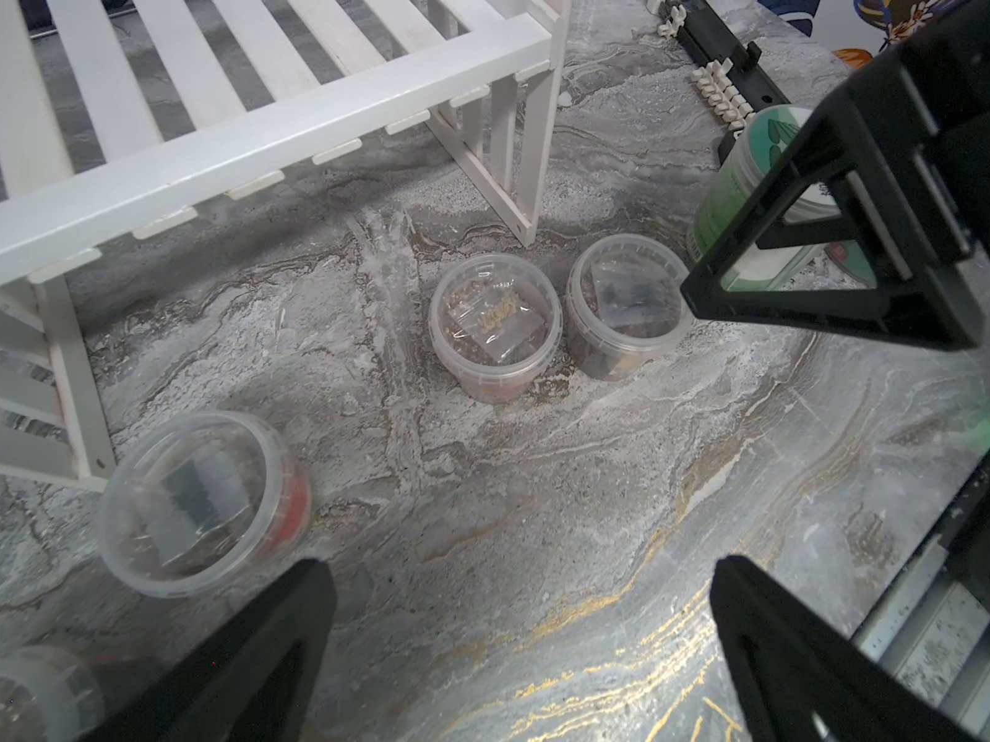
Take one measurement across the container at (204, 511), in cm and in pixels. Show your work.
Actual size ≈ 6.9 cm
Edge pixels: (162, 425), (231, 577)
Apparent size = sqrt((231 - 162)^2 + (577 - 425)^2) = 167 px
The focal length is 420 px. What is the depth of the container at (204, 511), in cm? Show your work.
Depth = focal length * actual size / apparent size = 420 * 6.9 / 167 = 17.4 cm
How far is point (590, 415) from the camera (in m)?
0.26
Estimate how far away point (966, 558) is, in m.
0.23
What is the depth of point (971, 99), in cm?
10.5
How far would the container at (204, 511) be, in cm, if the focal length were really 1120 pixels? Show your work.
Depth = focal length * actual size / apparent size = 1120 * 6.9 / 167 = 46.3 cm
